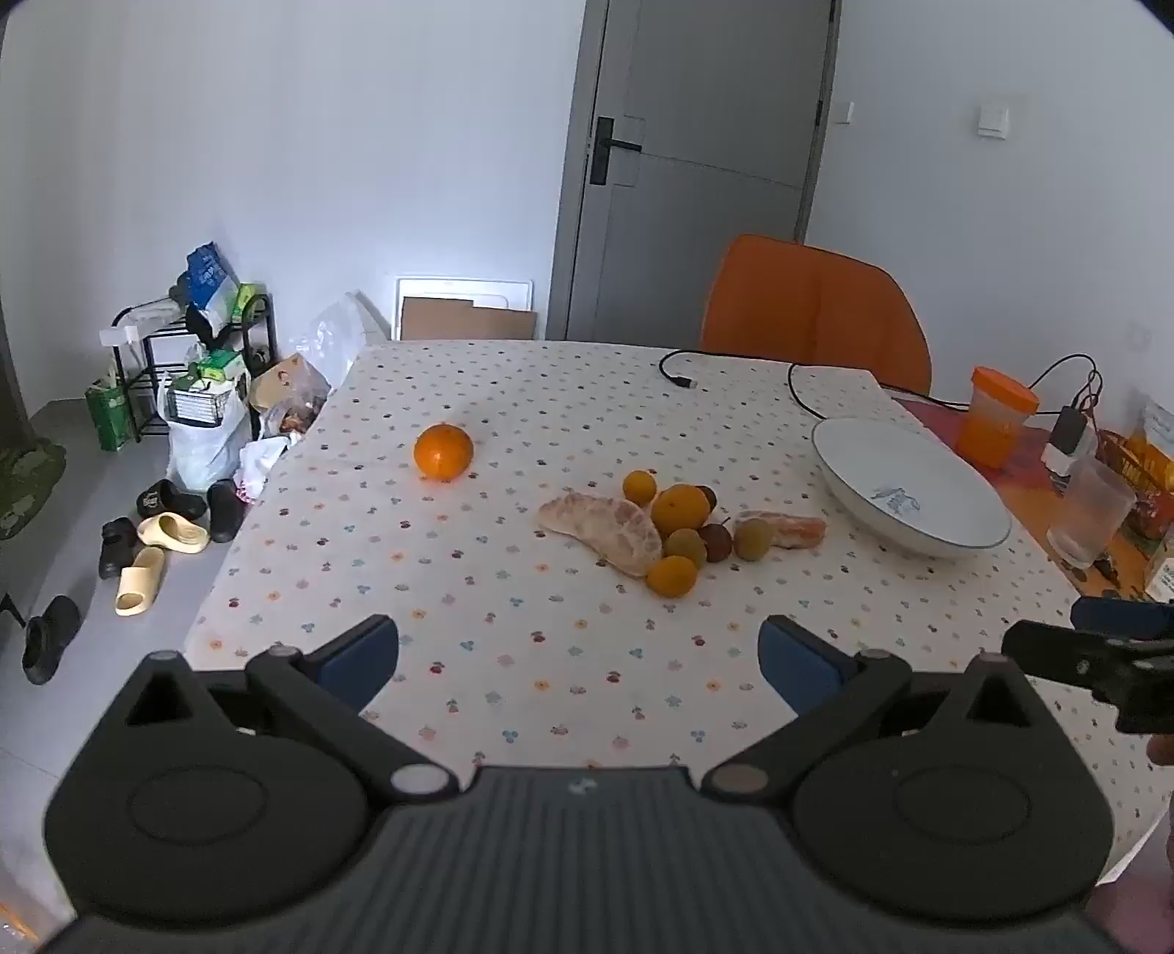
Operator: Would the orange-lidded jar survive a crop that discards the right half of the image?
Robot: No
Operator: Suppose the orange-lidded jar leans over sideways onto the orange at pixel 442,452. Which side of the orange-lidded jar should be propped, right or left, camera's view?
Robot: Left
